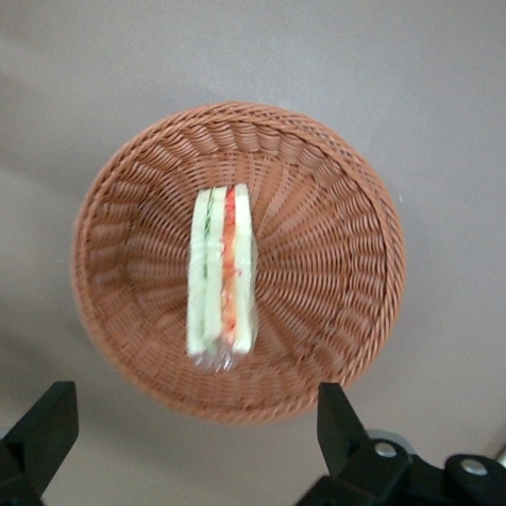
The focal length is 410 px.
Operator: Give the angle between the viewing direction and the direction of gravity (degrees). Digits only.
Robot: 14
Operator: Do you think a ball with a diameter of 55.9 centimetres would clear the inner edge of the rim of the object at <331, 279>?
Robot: Nope
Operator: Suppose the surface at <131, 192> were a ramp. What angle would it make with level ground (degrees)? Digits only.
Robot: 61
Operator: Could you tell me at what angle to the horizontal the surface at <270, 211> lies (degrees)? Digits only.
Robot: 10
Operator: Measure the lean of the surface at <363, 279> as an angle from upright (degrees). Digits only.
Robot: 28
